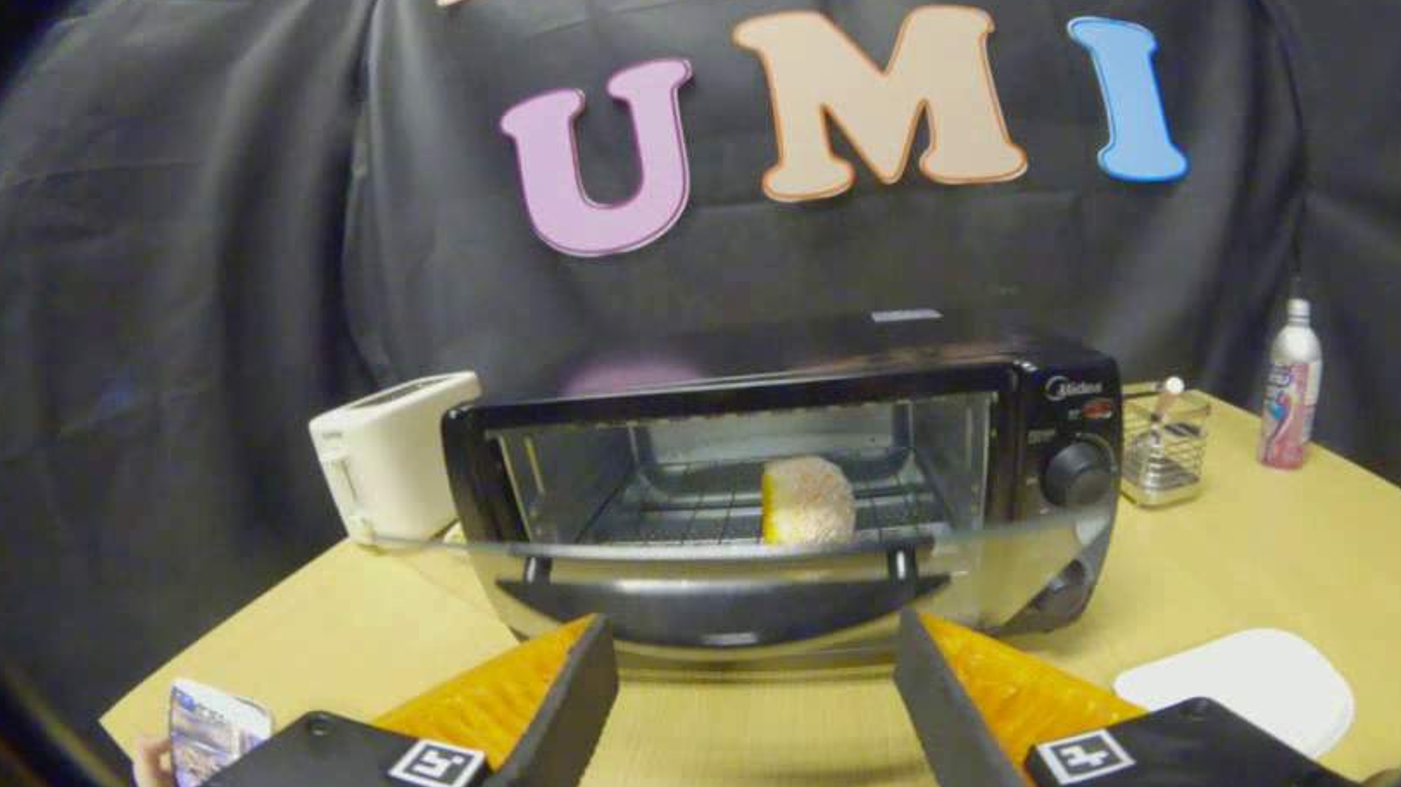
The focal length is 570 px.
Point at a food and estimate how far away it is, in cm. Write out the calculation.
Location: (808, 503)
Endpoints: (761, 500), (853, 500)
Size in the image = 853 - 761 = 92 px
Physical size ≈ 4.7 cm
Depth = focal length × physical size / size in the image = 570 × 4.7 / 92 = 29.1 cm
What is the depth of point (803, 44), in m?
0.600
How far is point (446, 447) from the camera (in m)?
0.264
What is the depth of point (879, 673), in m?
0.295
